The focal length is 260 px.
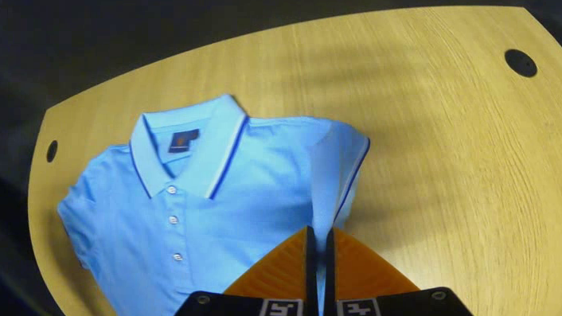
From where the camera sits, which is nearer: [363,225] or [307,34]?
[363,225]

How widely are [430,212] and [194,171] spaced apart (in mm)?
222

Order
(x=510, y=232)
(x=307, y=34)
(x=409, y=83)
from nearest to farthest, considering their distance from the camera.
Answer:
(x=510, y=232) → (x=409, y=83) → (x=307, y=34)

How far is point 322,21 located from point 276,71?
11.3 cm

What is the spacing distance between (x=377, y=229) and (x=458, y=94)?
0.174 metres

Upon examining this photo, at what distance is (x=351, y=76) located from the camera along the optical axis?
24.5 centimetres

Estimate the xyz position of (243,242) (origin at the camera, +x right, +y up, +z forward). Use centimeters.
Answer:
(-3.5, -8.7, 21.9)

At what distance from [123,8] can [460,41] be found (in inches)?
17.09

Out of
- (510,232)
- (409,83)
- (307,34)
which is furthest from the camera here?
(307,34)

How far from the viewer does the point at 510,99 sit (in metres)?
0.188

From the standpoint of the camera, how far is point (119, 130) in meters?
0.315

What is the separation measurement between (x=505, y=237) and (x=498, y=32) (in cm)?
31.5

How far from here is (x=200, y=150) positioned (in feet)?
0.839

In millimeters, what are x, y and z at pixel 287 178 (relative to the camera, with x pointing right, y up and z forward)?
(6, -22, 238)

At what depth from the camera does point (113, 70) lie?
0.333m

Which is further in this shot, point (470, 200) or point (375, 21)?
point (375, 21)

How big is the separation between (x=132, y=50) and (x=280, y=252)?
0.361 meters

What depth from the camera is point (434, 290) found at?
2.79 inches

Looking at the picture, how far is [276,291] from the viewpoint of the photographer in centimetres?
9.1

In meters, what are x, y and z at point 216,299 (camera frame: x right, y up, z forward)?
(-0.025, -0.061, 0.080)

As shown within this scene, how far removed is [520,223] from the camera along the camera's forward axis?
0.496 ft

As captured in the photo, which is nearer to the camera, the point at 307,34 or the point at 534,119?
the point at 534,119

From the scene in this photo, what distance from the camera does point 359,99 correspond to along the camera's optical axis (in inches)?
9.22
